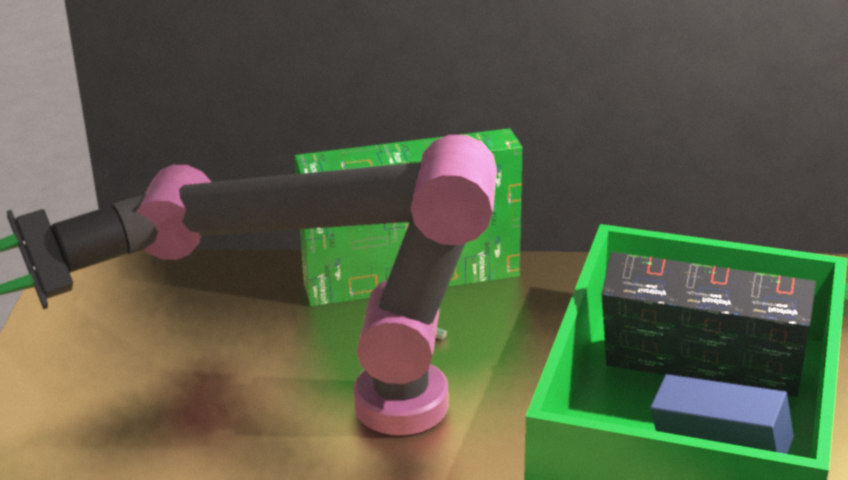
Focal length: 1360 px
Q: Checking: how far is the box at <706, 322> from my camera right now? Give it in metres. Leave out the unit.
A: 1.51
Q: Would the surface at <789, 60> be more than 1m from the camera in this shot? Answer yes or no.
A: Yes
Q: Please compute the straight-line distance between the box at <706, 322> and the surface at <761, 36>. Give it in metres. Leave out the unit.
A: 0.67
